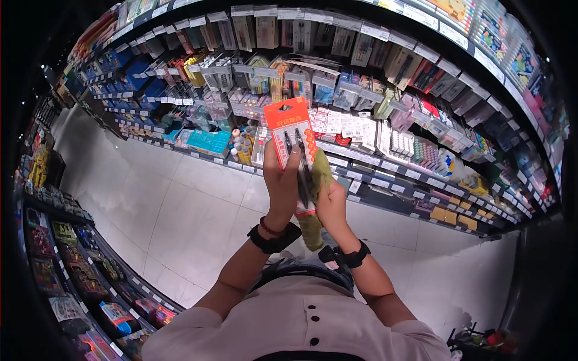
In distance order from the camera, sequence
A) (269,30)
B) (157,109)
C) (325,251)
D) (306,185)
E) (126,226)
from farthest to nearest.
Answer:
1. (126,226)
2. (157,109)
3. (269,30)
4. (325,251)
5. (306,185)

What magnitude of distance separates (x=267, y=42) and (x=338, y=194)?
0.696 m

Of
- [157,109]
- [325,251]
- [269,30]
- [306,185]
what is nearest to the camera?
[306,185]

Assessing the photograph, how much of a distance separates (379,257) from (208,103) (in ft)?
5.577

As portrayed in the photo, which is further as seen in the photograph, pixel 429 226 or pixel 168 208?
pixel 168 208

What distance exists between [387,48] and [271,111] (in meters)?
0.633

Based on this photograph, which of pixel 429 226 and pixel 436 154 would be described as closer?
pixel 436 154

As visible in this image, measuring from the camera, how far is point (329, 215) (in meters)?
0.312

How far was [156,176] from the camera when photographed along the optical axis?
152.3 cm

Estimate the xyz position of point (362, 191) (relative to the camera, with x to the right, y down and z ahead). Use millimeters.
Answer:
(510, 77, 1312)

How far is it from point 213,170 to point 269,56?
117.6cm

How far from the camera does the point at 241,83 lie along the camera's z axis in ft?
2.883

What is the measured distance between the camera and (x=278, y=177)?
28.9cm

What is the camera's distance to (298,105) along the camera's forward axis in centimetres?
27.7

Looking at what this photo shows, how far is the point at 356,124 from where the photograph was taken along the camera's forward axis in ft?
2.704

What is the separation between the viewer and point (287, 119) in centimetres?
28.5

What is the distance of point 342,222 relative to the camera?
317 mm

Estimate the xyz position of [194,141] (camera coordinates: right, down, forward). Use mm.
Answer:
(-821, -328, 1343)

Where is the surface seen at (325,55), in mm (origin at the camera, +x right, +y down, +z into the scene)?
(147, -591, 715)

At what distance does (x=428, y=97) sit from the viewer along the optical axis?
63.6 centimetres

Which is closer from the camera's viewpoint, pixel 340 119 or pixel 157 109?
pixel 340 119

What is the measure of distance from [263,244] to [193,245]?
1382 millimetres

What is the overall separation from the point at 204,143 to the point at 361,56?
125.8cm
